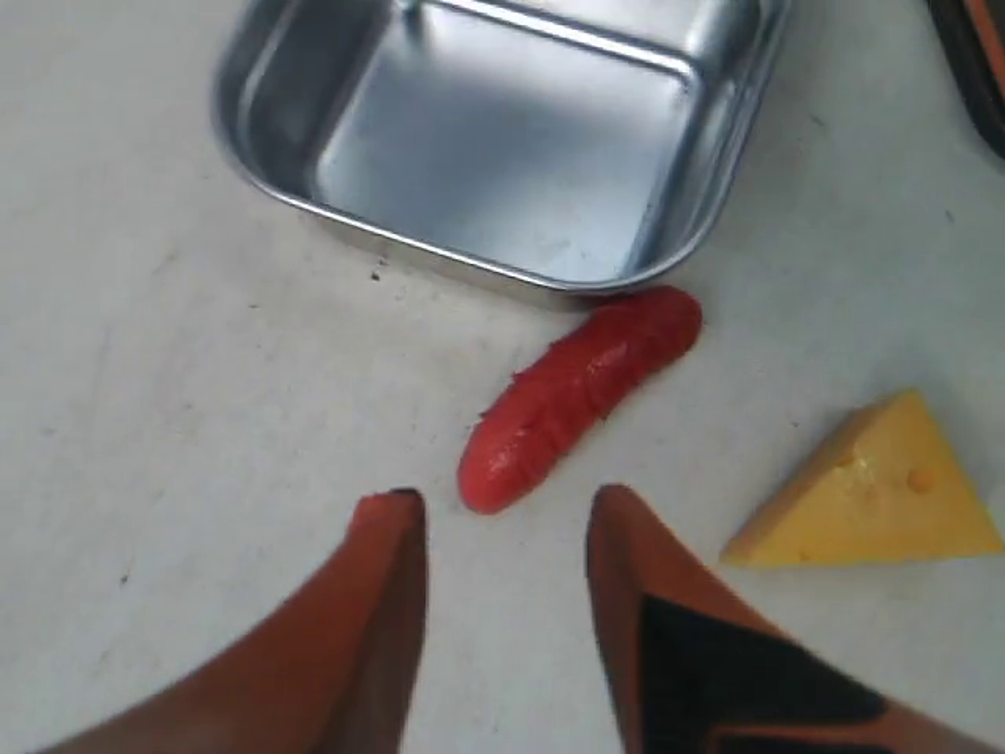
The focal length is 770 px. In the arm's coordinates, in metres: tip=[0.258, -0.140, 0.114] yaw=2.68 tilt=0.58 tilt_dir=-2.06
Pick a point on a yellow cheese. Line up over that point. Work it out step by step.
Yellow cheese: at (884, 494)
Where the gripper would land: (498, 532)
Gap right in the image ≈ 0.105 m
Gap up in the image ≈ 0.012 m
Image right, in the arm's axes = (cos(yaw), sin(yaw)) = (cos(2.68), sin(2.68)) = (-0.895, 0.445)
Image up, in the arm's axes = (-sin(yaw), cos(yaw)) = (-0.445, -0.895)
Move = gap right × image right + gap up × image up = 0.105 × (-0.895, 0.445) + 0.012 × (-0.445, -0.895) = (-0.099, 0.036) m
Target = tip + move = (0.258, -0.140) + (-0.099, 0.036) = (0.159, -0.104) m
Distance to move = √((-0.099)² + 0.036²) = 0.105 m
Lined up before moving (within 0.02 m)? 0.105 ≥ 0.02, so no
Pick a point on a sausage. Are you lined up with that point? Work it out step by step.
Sausage: at (639, 333)
Where the gripper would land: (498, 532)
Gap right in the image ≈ 0.043 m
Gap up in the image ≈ 0.059 m
Image right, in the arm's axes = (cos(yaw), sin(yaw)) = (cos(2.68), sin(2.68)) = (-0.895, 0.445)
Image up, in the arm's axes = (-sin(yaw), cos(yaw)) = (-0.445, -0.895)
Move = gap right × image right + gap up × image up = 0.043 × (-0.895, 0.445) + 0.059 × (-0.445, -0.895) = (-0.065, -0.034) m
Target = tip + move = (0.258, -0.140) + (-0.065, -0.034) = (0.193, -0.174) m
Distance to move = √((-0.065)² + (-0.034)²) = 0.073 m
Lined up (within 0.02 m)? 0.073 ≥ 0.02, so no
